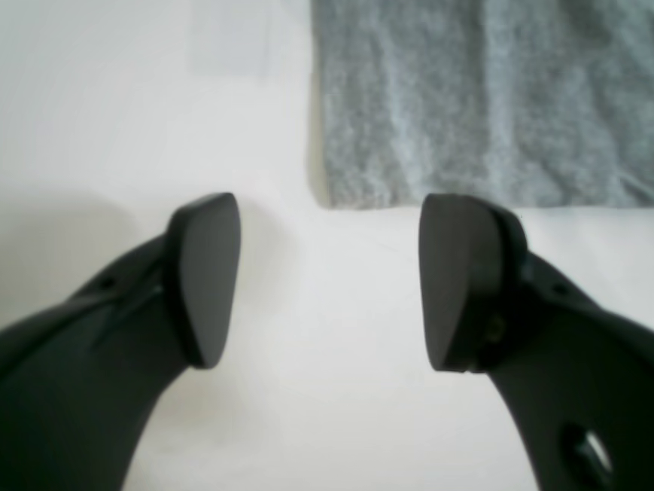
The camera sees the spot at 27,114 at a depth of 19cm.
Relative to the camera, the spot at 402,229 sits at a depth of 16cm.
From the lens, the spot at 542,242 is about 15cm away.
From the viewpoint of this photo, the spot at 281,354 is 16cm away.
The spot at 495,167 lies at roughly 16cm from the camera.
